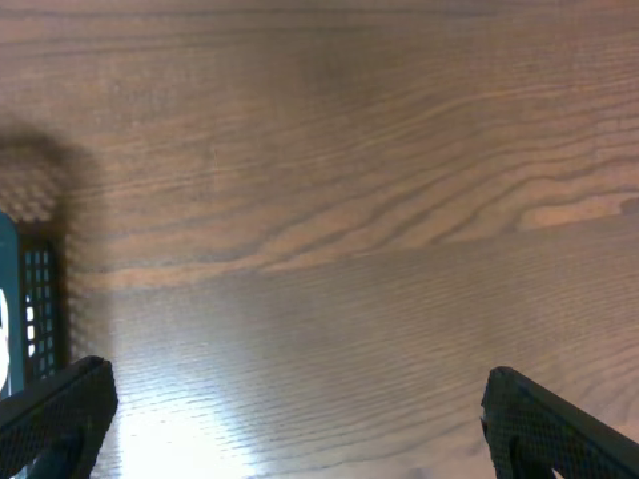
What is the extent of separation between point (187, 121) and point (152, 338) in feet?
0.58

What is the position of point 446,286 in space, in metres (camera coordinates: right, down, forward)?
(0.106, 0.040, 0.370)

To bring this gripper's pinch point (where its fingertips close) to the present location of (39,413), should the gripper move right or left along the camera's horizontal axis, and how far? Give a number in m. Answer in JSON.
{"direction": "left", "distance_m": 0.042}

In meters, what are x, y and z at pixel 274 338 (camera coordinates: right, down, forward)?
(-0.036, 0.080, 0.347)

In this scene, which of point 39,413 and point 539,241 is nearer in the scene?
point 39,413

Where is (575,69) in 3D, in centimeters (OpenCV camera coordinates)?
(22.9, -15.2, 39.6)

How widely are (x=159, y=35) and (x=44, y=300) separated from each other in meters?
0.23

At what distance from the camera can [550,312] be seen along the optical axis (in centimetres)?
38.3

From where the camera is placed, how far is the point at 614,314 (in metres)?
0.39

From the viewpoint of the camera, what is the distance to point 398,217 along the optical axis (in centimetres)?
36.6

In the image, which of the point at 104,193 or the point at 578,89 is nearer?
the point at 104,193

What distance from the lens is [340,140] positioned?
36.2 centimetres

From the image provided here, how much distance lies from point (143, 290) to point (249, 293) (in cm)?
8.4

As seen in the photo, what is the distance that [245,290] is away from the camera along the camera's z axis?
34.5 centimetres

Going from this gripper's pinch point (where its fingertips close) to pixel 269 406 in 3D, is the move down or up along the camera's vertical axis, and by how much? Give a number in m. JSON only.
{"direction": "down", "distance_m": 0.099}

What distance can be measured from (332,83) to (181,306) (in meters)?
0.22

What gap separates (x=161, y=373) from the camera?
333 millimetres

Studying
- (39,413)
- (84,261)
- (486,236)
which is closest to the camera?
(39,413)

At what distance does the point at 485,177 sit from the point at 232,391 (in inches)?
10.92

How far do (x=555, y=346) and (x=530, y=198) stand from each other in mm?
129

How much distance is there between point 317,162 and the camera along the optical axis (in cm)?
35.8

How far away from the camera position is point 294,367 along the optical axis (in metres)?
0.35

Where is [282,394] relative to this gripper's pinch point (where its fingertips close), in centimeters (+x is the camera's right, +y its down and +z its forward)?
(-2.4, 9.0, 25.2)

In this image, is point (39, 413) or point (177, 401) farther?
point (177, 401)

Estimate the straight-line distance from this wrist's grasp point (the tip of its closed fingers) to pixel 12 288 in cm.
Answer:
22.9

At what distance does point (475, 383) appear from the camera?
1.215ft

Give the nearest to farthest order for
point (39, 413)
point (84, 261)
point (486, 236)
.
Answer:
point (39, 413) → point (84, 261) → point (486, 236)
